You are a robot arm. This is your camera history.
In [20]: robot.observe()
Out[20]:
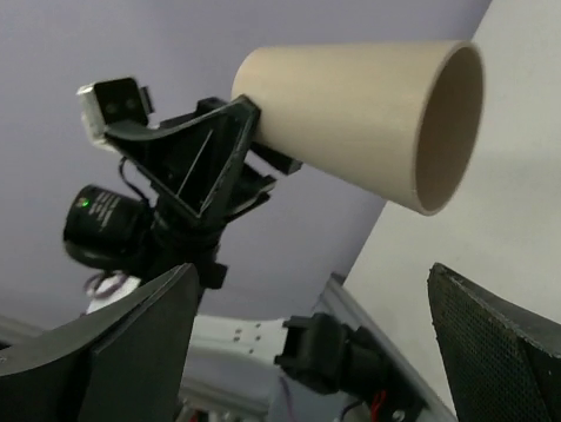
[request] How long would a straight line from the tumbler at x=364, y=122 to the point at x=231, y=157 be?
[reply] Around 9.3 cm.
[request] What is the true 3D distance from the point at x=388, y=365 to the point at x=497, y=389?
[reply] Around 56.5 cm.
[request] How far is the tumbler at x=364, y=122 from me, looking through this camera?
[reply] Around 20.4 cm.
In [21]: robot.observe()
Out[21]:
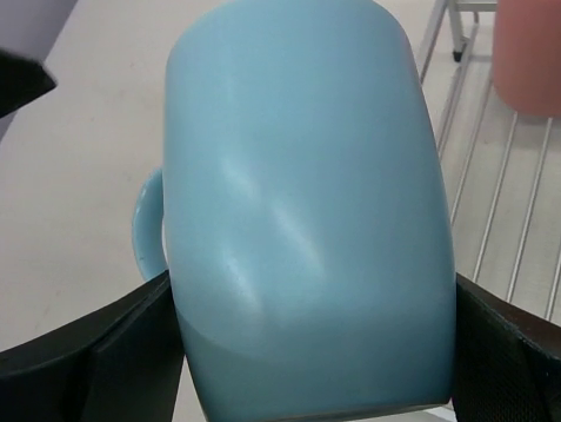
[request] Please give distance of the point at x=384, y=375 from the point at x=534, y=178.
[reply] Around 31.2 cm.
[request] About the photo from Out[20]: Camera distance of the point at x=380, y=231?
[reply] Around 81.8 cm.
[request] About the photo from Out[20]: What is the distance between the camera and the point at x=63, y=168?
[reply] Around 77.1 cm.
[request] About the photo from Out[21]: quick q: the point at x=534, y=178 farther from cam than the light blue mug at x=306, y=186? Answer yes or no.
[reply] Yes.
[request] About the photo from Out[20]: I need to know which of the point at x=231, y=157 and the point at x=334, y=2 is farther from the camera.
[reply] The point at x=334, y=2.
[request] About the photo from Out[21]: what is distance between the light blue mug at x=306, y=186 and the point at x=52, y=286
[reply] Around 53.9 cm.
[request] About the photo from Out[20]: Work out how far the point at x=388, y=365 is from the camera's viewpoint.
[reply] Around 61.3 cm.
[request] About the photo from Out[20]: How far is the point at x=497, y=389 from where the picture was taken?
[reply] Around 8.5 cm.
